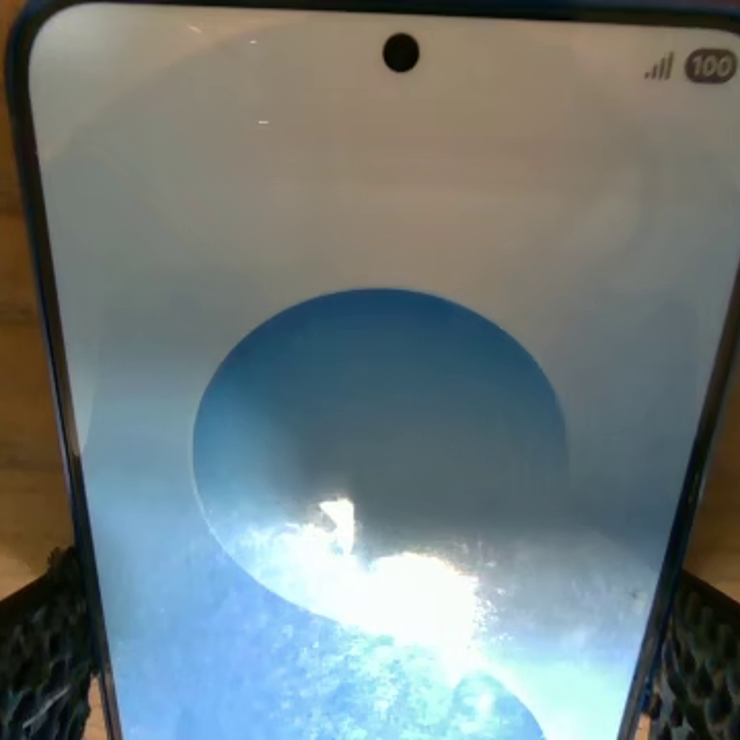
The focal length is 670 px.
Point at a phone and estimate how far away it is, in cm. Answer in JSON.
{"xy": [397, 214], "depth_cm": 6.5}
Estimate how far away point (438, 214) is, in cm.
6.5
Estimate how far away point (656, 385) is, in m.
0.072
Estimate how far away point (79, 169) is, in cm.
6.4
